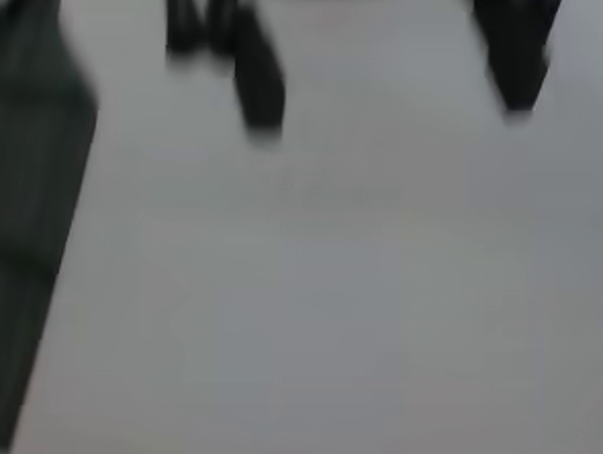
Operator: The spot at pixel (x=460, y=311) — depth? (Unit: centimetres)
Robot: approximately 40.1 cm
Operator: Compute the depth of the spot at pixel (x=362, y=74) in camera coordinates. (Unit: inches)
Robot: approximately 18.1 in
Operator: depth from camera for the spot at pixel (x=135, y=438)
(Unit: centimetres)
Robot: approximately 38.0 cm
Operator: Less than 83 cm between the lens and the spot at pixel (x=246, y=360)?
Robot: yep
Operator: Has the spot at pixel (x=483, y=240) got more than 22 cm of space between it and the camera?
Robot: yep
